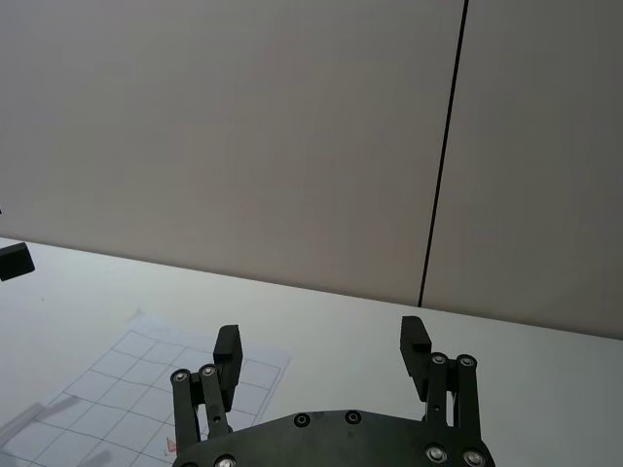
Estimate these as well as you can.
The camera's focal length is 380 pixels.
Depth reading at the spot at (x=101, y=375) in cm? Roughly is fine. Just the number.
41

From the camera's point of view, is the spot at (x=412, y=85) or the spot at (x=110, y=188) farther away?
spot at (x=110, y=188)

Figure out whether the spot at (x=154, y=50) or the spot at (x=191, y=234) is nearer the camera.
spot at (x=154, y=50)

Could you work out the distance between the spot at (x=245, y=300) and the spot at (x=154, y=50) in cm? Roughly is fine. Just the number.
36

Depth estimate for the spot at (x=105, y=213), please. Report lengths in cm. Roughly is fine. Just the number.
65

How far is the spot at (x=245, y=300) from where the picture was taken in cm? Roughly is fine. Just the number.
55

